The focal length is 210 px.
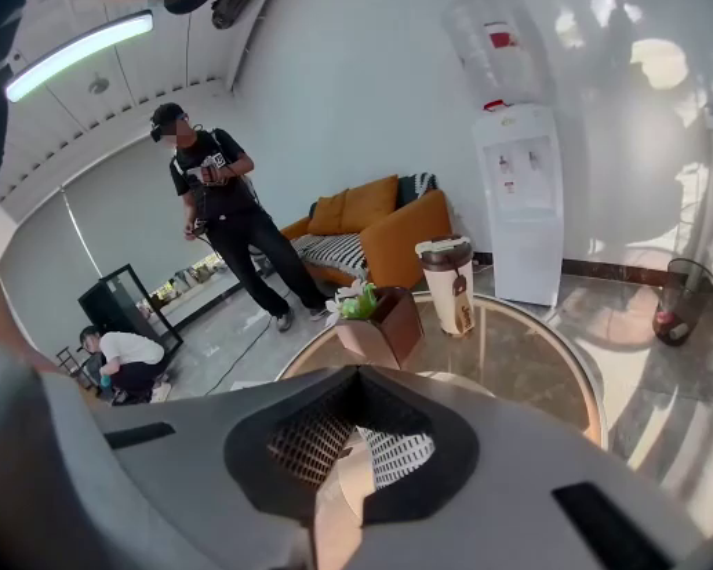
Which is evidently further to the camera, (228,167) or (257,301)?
(257,301)

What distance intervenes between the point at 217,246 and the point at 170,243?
1.839 m

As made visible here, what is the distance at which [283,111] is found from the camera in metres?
1.633

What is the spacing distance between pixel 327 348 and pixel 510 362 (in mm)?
400

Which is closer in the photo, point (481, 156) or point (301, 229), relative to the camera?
point (481, 156)

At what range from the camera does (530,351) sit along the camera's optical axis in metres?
0.304

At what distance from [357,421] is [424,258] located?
0.864ft

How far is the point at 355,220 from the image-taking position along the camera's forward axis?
1435 mm

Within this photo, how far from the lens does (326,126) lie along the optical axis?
1414 mm

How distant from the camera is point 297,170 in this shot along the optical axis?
2049 mm

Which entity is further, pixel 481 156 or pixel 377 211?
pixel 377 211

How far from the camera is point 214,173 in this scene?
2.940 feet

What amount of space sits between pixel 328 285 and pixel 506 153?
4.699 ft

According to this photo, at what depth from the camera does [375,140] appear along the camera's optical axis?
120.8cm

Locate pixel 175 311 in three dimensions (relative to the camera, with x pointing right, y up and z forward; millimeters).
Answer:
(-2313, -378, 2209)

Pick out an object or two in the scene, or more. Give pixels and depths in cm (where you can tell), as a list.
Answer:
- standing person (221, 217): 109.4 cm
- bin (676, 300)
- table (533, 381)
- crouching person (124, 355)
- water dispenser (517, 196)
- orange sofa (379, 232): 91.1 cm

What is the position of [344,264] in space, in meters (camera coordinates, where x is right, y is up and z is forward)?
(-0.071, 0.116, 1.163)

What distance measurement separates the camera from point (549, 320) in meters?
0.709
